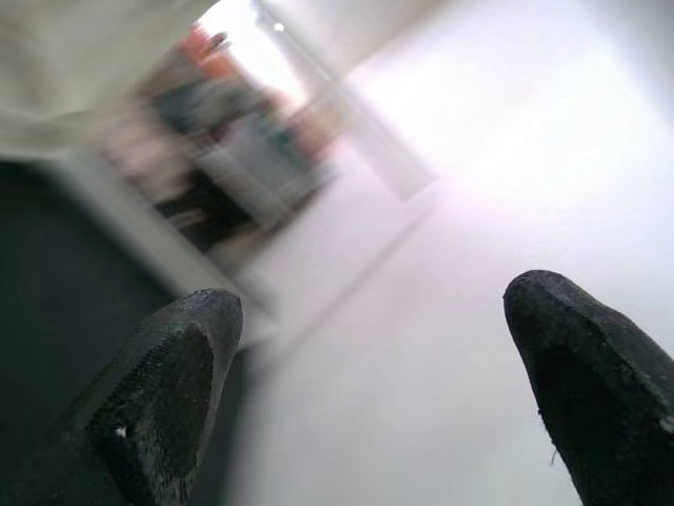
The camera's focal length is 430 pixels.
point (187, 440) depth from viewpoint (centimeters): 7
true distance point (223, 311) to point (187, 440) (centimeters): 3
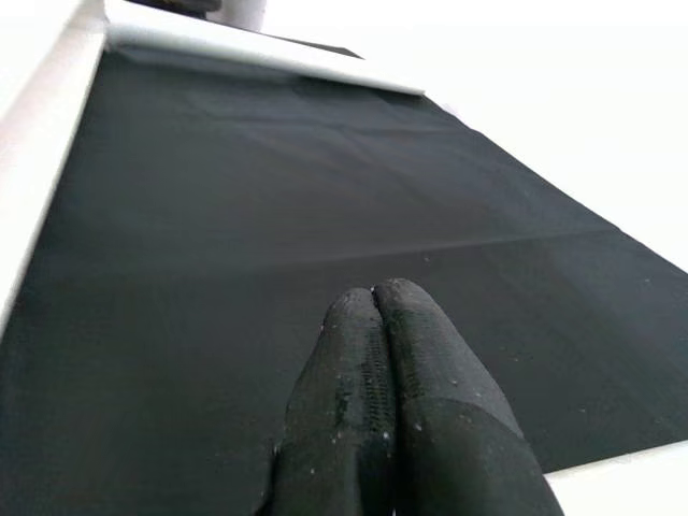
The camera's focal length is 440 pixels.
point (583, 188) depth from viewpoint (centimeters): 54
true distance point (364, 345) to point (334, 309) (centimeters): 2
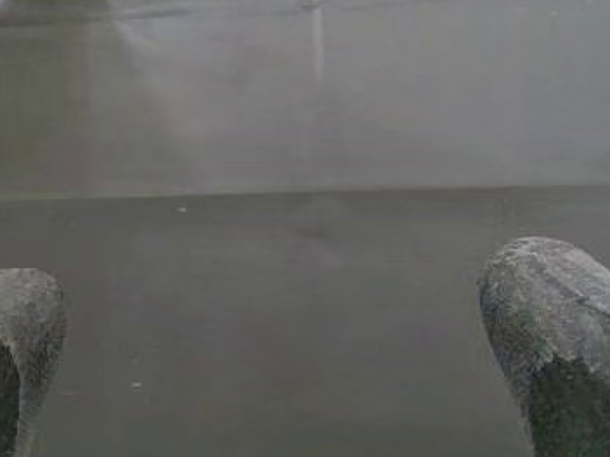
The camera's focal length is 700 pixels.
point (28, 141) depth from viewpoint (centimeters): 35
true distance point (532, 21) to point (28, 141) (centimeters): 30
